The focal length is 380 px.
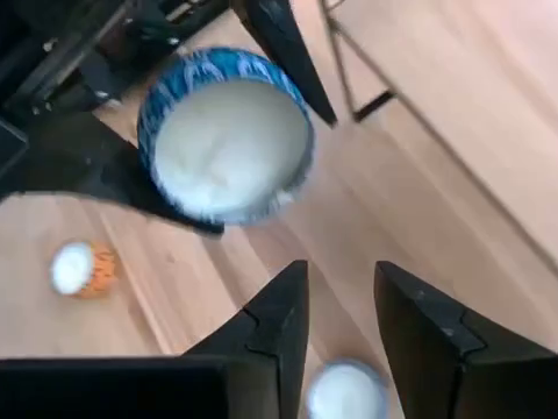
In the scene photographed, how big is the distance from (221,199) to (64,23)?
7.1 centimetres

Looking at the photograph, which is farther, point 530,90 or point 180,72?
point 530,90

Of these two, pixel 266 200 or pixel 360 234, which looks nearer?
pixel 266 200

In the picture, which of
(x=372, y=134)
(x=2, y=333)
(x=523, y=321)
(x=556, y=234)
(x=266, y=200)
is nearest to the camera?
(x=266, y=200)

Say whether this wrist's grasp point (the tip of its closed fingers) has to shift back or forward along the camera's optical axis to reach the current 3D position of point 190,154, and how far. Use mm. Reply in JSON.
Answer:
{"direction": "forward", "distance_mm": 24}

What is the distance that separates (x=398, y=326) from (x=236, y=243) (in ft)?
1.040

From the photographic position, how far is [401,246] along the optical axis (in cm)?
34.1

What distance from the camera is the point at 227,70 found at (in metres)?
0.120

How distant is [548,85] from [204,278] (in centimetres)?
33.0

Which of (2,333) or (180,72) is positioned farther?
(2,333)

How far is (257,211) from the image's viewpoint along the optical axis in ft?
0.472

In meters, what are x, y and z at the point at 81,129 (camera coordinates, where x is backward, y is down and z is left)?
(-0.153, -0.031, 0.076)

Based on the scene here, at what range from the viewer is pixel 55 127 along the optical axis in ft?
0.467

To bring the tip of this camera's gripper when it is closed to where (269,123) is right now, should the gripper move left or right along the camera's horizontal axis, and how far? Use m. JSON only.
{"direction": "left", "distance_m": 0.023}

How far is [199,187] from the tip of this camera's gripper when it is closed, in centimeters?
6.3

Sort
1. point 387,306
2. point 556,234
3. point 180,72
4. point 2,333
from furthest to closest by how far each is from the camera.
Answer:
point 2,333 → point 556,234 → point 180,72 → point 387,306

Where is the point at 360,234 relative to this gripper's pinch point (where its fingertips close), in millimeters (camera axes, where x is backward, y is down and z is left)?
(-248, 5, -59)

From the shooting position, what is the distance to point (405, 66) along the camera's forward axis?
0.749ft

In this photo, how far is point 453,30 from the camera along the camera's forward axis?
224 mm

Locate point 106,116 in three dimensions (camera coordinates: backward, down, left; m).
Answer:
(-0.487, -0.115, 0.213)

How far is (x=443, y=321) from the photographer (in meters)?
0.066

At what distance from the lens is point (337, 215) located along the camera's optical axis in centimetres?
36.7

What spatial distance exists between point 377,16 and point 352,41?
22mm

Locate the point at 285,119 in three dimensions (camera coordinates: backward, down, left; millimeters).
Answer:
(-134, -32, -3)

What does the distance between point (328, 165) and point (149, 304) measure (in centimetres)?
23.5

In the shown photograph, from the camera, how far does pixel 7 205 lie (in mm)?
498

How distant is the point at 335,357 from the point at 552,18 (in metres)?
0.298
